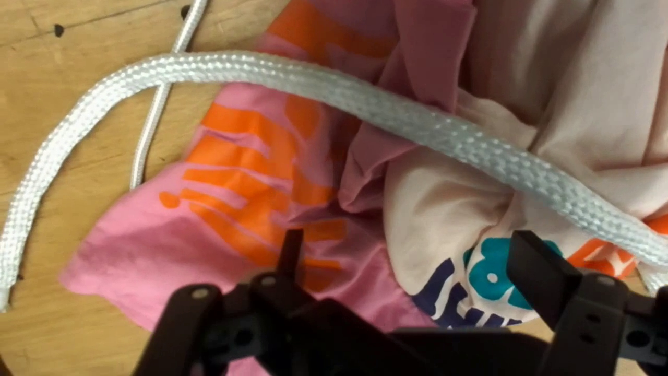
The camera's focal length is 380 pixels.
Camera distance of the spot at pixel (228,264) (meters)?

0.218 m.

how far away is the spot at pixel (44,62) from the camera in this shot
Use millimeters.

208 mm.

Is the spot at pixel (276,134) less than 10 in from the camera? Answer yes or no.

Yes.

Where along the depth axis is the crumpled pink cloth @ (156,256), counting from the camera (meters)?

0.220 m.

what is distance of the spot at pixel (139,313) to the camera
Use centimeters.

23.3 cm.

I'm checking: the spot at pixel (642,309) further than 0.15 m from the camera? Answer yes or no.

No.

